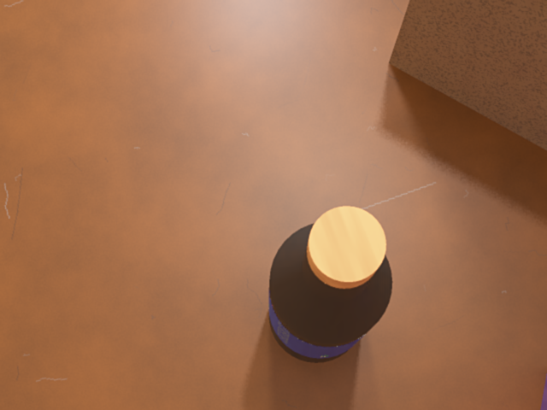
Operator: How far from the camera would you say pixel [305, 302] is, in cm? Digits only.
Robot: 41.4
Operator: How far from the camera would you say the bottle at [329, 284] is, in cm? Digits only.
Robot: 36.7
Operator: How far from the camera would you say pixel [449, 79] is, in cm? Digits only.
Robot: 59.3
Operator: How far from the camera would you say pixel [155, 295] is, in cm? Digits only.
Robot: 58.1
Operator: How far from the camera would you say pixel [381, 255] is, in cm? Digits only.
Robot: 35.4
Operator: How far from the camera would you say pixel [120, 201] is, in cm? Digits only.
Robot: 59.6
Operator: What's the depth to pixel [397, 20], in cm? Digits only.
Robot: 62.8
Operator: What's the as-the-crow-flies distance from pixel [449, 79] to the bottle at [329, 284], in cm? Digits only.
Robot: 26.8
